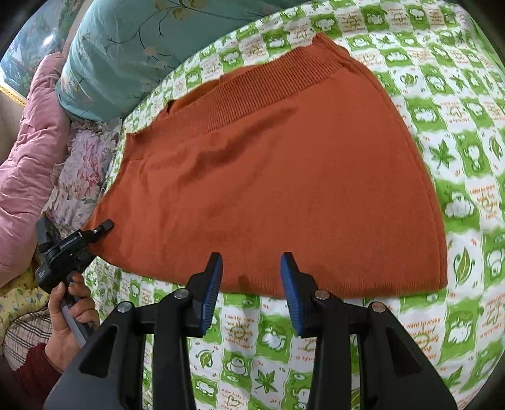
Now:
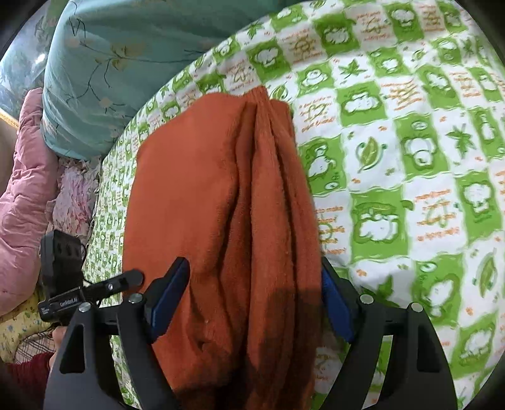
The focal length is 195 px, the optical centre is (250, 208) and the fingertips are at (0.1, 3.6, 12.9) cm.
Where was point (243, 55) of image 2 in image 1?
[307, 20]
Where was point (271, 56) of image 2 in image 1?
[329, 24]
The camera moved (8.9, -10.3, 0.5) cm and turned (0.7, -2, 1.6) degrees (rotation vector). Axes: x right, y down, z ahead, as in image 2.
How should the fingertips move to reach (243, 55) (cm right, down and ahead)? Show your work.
Match in image 1: (307, 20)
Lens distortion: too large to triangulate
Depth ≈ 16.8 cm
Right of the camera ≈ -0.8 cm
Down from the camera ≈ -17.0 cm
Offset = (right, down, depth) − fingertips = (-0.8, -17.0, 16.8) − (0.1, 3.6, 12.9) = (-0.9, -20.6, 3.9) cm
Is that point where the fingertips would close? no
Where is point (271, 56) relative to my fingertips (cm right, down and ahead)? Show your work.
Match in image 1: (329, 24)
Lens distortion: too large to triangulate
Depth ≈ 16.0 cm
Right of the camera ≈ 2.3 cm
Down from the camera ≈ -16.2 cm
Offset = (right, down, depth) − fingertips = (2.3, -16.2, 16.0) − (0.1, 3.6, 12.9) = (2.2, -19.8, 3.1) cm
Is that point where the fingertips would close? no
